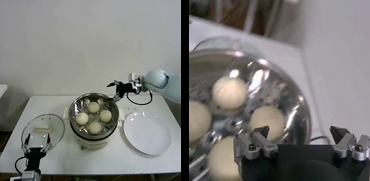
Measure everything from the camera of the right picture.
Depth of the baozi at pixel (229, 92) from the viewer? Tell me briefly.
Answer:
The depth of the baozi at pixel (229, 92) is 0.337m.
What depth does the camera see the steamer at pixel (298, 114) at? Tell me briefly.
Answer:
The distance between the lens and the steamer at pixel (298, 114) is 0.351m.
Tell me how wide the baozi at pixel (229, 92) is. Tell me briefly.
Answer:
To grasp the baozi at pixel (229, 92), the gripper must open about 0.072m.
